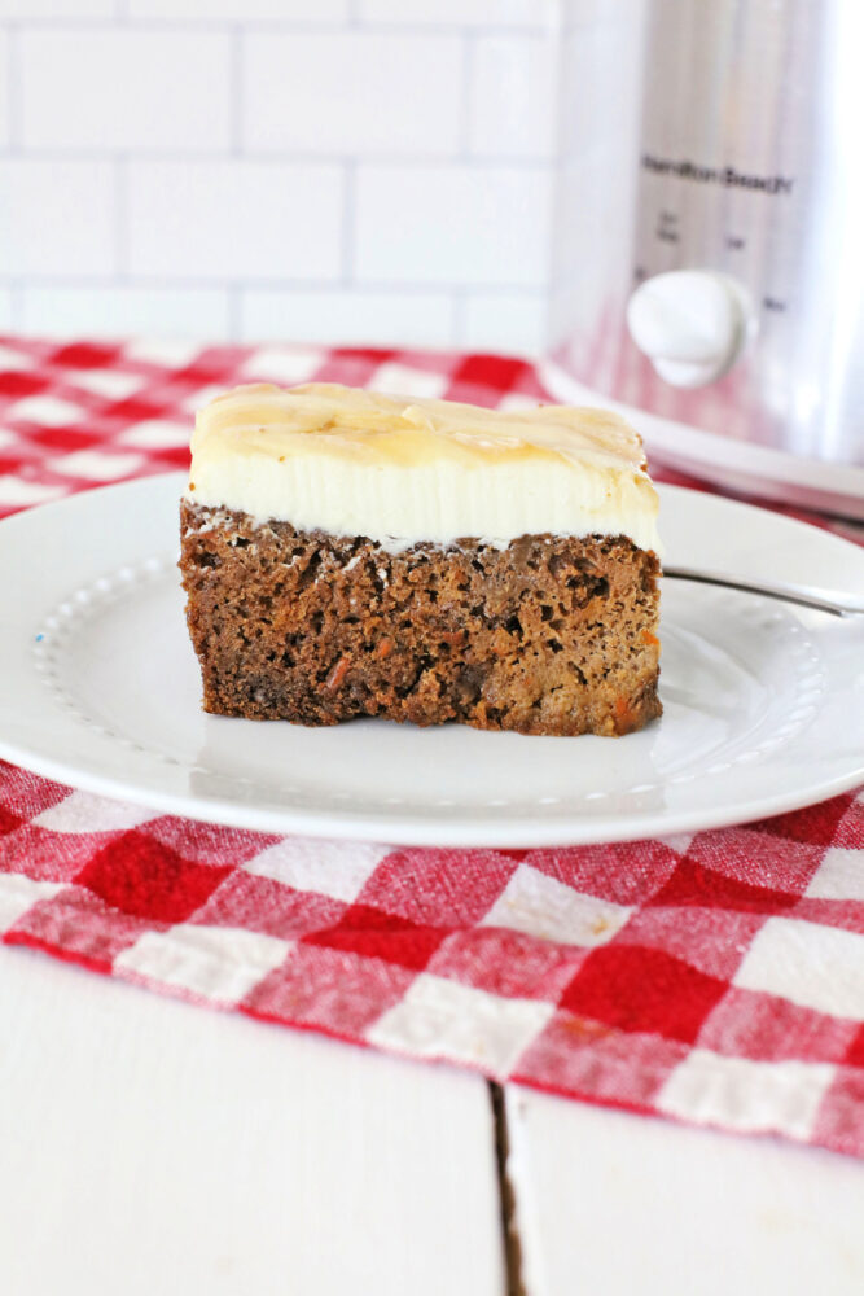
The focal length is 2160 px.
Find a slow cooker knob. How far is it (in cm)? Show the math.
Position in the image: (689, 324)
Opposite edges: (628, 302), (744, 345)
Apparent size = √((744 − 628)² + (345 − 302)²) = 124 px
Actual size ≈ 4.0 cm
Distance = focal length × actual size ÷ apparent size = 2160 × 4.0 ÷ 124 = 69.7 cm
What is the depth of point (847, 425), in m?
0.71
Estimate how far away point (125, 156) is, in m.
0.96
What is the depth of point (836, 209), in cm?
68.7
